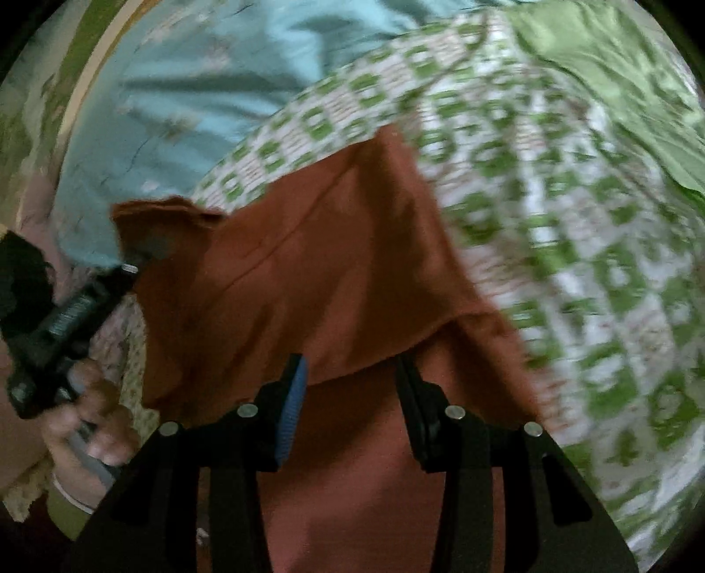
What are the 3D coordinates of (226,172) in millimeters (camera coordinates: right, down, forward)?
(-189, -181, 358)

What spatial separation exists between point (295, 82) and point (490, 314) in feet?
1.199

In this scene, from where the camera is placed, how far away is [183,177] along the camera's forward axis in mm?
388

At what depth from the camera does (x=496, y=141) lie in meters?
0.189

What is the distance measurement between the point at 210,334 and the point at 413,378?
29.5 cm

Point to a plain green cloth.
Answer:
(617,71)

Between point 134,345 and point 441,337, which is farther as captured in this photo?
point 134,345

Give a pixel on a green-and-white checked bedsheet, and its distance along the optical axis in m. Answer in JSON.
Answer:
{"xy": [550, 246], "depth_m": 0.141}

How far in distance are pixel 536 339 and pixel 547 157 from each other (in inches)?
5.87

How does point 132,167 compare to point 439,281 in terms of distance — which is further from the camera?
point 132,167

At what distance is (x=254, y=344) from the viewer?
0.267 metres

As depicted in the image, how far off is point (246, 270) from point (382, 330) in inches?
8.33

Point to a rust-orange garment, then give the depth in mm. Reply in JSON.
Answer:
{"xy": [334, 273], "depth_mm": 239}

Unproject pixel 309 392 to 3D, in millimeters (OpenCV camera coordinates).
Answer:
(-33, 84, 211)

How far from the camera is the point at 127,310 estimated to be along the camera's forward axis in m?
0.522

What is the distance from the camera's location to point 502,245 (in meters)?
0.163

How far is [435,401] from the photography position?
0.276 ft

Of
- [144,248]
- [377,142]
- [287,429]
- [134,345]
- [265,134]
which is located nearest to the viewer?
[287,429]

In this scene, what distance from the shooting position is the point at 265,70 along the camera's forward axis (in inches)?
10.07

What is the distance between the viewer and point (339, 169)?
270mm
